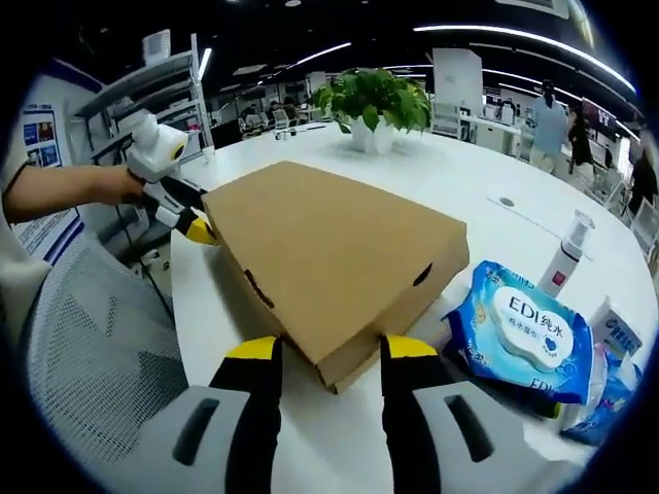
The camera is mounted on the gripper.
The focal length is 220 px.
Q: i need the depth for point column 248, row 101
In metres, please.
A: 5.20
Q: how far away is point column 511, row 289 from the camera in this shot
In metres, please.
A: 0.15
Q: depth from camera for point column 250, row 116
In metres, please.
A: 5.26
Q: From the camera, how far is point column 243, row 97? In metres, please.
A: 5.07
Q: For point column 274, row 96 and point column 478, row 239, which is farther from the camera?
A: point column 274, row 96
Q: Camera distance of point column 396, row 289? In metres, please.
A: 0.11
